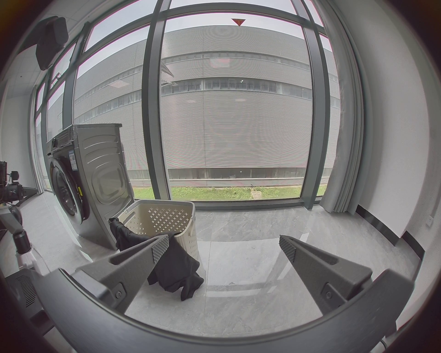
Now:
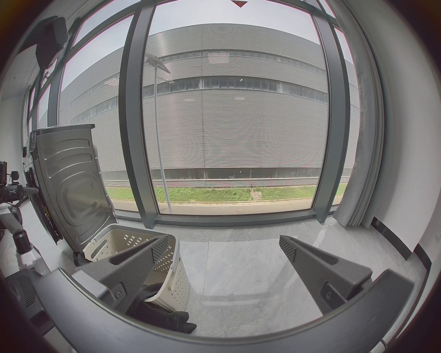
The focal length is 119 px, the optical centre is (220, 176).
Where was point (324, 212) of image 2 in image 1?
[311, 199]
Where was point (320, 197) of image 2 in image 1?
[307, 187]
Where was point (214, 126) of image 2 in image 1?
[217, 128]
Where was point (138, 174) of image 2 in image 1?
[156, 166]
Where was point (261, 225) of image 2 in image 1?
[256, 210]
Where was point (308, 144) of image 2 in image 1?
[294, 142]
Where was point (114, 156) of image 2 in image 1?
[133, 152]
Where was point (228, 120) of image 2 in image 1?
[228, 124]
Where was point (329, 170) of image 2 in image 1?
[313, 164]
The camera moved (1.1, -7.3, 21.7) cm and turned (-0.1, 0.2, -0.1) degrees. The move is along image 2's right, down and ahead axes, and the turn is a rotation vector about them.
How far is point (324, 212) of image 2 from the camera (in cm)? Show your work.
Same point in image 1: (311, 199)
Lens distortion: too large to triangulate
Depth ≈ 79.6 cm
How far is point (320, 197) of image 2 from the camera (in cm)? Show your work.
Same point in image 1: (307, 187)
Lens distortion: too large to triangulate
Depth ≈ 85.2 cm
